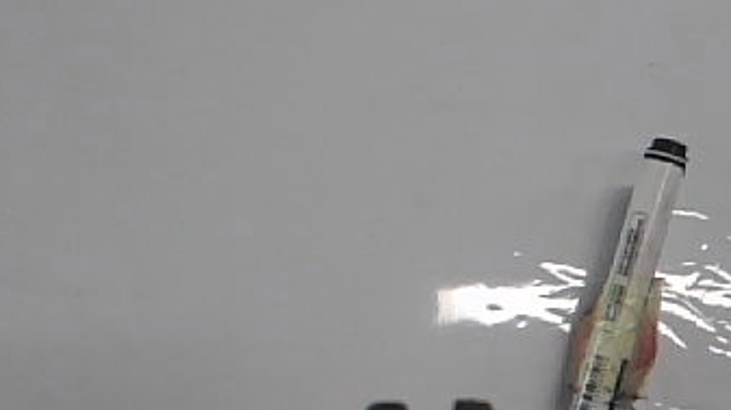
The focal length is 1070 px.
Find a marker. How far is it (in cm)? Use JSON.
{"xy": [617, 337], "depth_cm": 37.1}
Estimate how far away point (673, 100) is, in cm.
40.9
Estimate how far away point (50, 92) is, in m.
0.40
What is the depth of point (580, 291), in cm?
39.5
